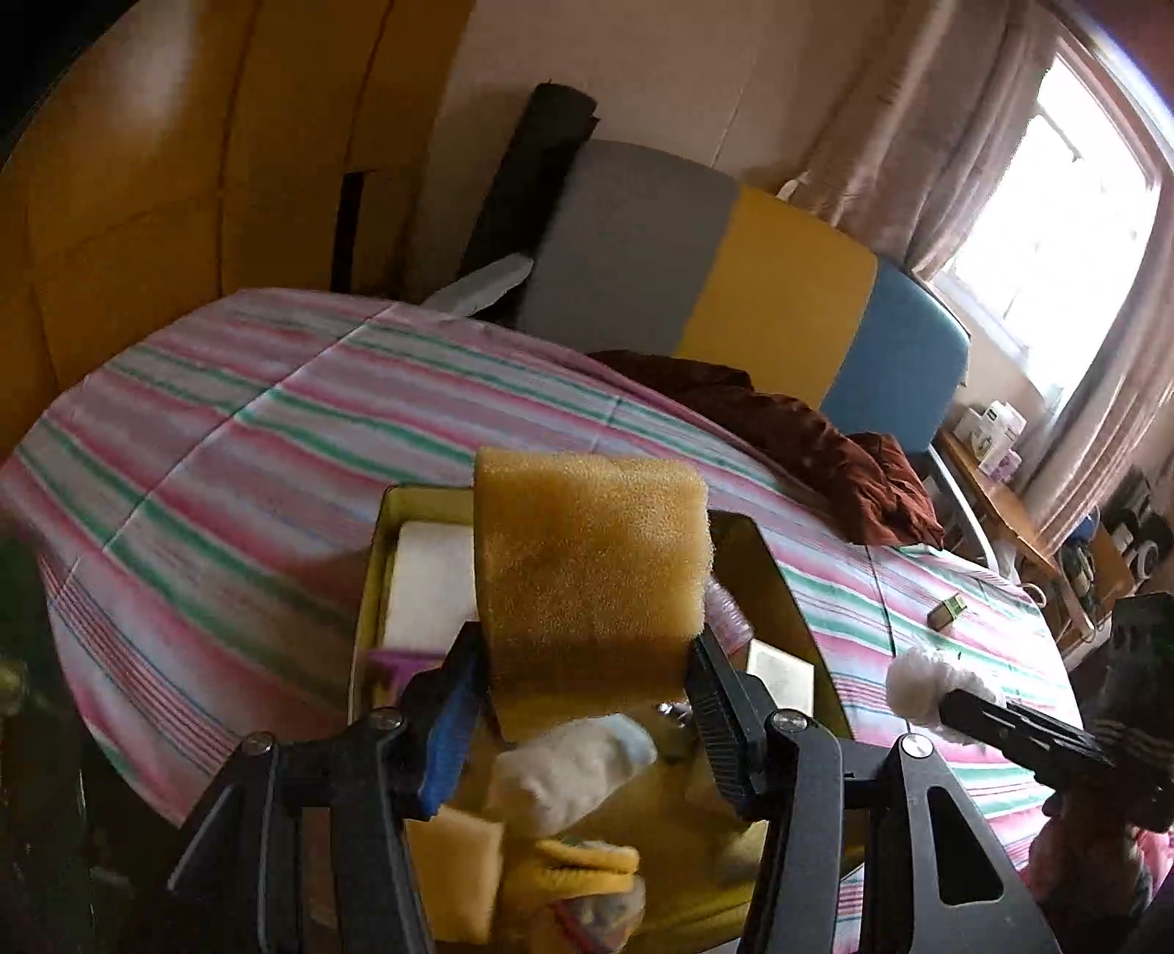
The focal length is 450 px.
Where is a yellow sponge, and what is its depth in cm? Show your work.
Location: (593, 555)
Endpoints: (476, 593), (702, 593)
Apparent span = 702 - 476 = 226 px
Actual span ≈ 5.0 cm
Distance from the camera = focal length * actual span / apparent span = 450 * 5.0 / 226 = 10.0 cm
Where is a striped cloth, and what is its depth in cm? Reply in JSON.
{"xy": [197, 494], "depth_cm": 25.8}
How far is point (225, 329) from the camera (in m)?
0.415
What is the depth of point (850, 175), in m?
0.746
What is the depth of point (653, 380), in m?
0.712
